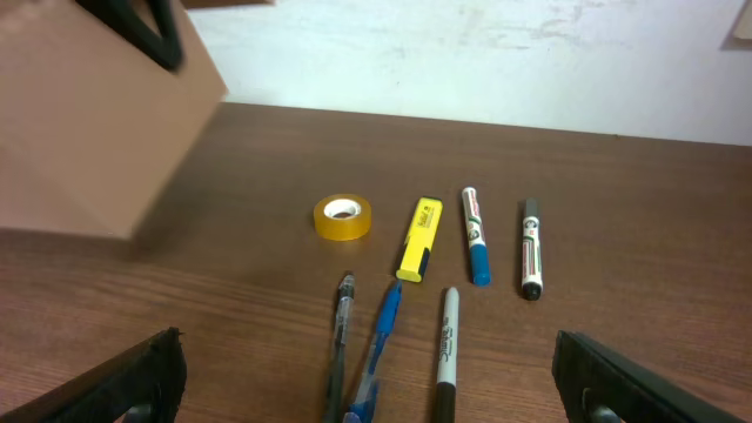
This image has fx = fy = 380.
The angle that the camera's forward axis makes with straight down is 53 degrees.
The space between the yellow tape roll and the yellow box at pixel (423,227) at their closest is 3.8 centimetres.
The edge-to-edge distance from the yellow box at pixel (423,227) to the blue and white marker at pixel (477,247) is 2.2 centimetres.
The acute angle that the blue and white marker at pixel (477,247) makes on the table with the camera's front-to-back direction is 5 degrees.
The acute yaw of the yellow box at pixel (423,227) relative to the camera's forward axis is 17 degrees.
